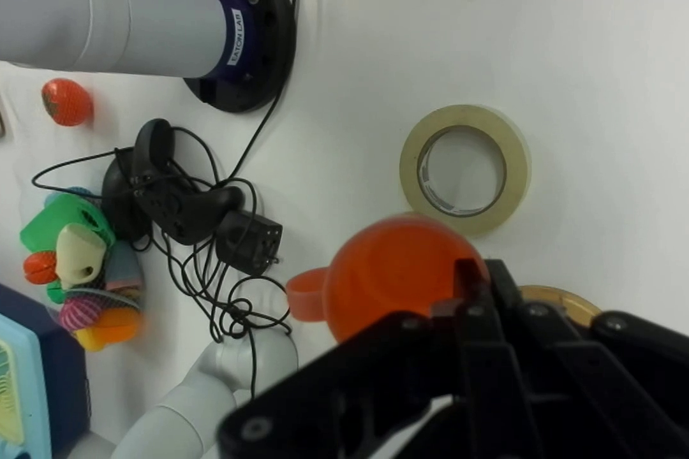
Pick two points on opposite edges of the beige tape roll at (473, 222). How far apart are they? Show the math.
Physical span ≈ 11.3 cm
Edge pixels: (407, 137), (523, 195)
Span in pixels = √((523 − 407)² + (195 − 137)²) = 130 px
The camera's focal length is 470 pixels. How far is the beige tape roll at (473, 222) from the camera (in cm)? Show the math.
Distance = focal length × physical span / span in pixels = 470 × 11.3 / 130 = 40.9 cm
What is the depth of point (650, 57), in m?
0.35
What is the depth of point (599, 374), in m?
0.09
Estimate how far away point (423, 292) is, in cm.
17.1
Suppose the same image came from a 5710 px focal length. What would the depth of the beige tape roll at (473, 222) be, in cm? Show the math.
Distance = focal length × physical span / span in pixels = 5710 × 11.3 / 130 = 496.3 cm
